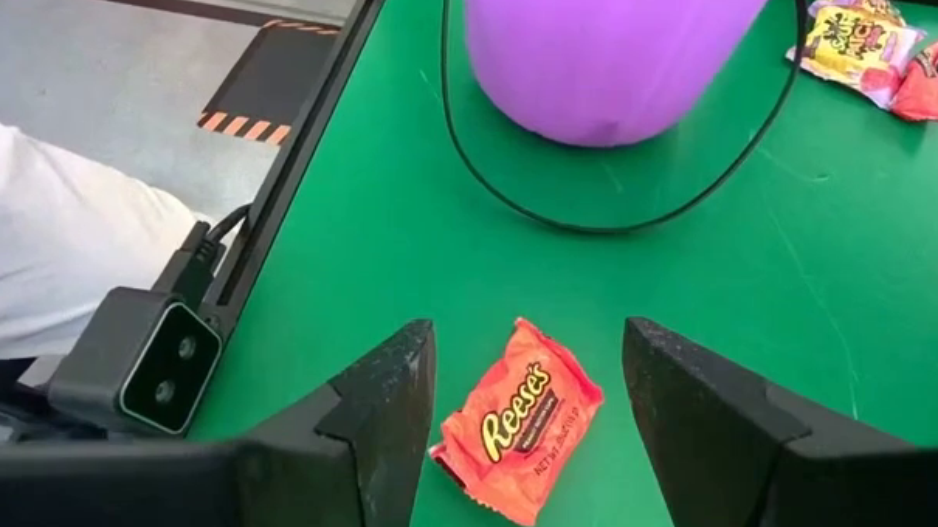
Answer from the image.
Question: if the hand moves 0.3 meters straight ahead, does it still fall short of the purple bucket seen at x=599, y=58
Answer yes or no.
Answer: no

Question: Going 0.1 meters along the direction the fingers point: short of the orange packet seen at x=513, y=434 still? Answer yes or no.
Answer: no

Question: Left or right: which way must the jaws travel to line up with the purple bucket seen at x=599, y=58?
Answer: right

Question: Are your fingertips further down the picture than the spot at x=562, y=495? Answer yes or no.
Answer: no

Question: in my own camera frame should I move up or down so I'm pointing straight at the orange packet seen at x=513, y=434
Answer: down

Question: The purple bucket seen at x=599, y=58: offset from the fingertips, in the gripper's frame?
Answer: right: 0.045 meters, up: 0.062 meters, forward: 0.154 meters

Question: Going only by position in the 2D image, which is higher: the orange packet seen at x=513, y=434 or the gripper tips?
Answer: the gripper tips

